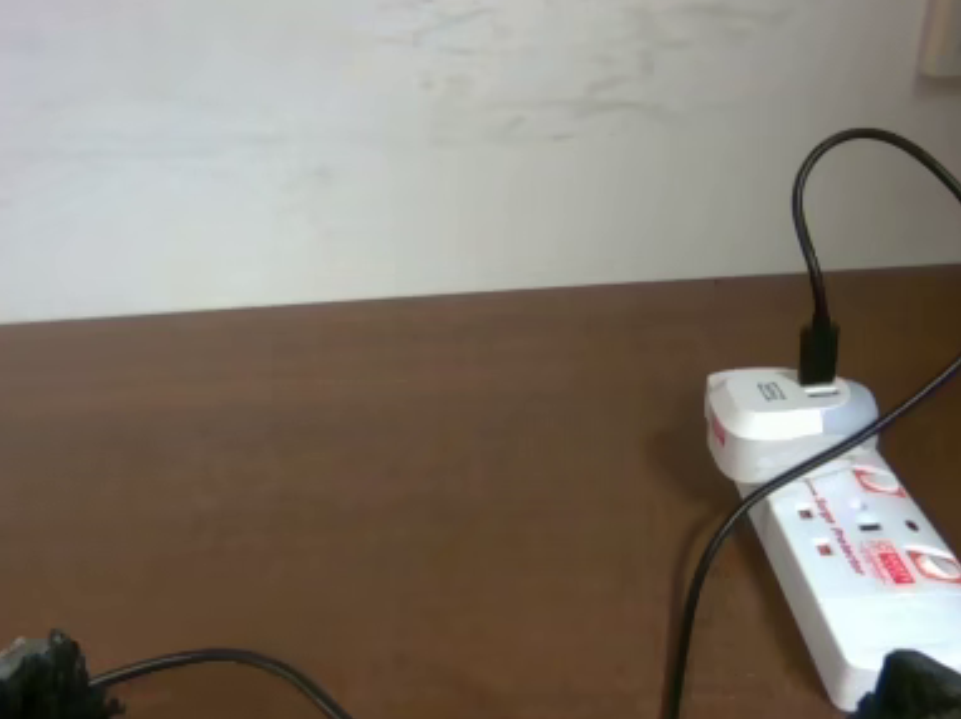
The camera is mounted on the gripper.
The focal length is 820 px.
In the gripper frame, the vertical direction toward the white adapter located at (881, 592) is down.
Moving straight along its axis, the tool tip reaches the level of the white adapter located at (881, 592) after 6.7in.
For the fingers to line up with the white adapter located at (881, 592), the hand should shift 5.7in right.
